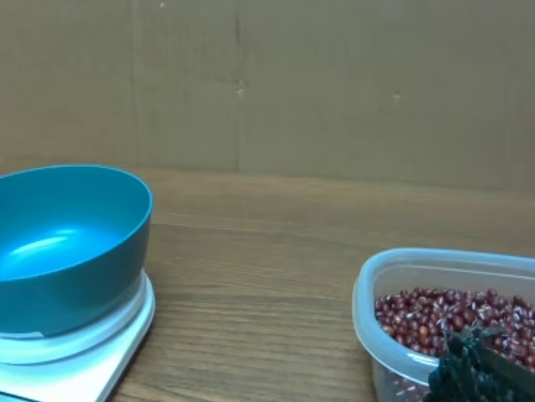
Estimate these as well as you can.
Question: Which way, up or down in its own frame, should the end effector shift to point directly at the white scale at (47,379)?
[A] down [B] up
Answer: [A]

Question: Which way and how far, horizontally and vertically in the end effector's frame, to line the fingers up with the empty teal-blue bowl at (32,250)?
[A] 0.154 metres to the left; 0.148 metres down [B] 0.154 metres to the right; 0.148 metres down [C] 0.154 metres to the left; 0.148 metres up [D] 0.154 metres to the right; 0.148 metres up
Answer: [A]

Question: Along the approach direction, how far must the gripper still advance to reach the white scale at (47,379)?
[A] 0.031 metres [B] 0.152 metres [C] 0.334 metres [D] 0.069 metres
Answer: [B]

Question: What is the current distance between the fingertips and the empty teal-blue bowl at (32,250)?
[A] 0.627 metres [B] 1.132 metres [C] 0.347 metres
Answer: [C]

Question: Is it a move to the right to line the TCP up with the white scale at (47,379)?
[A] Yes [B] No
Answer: [B]

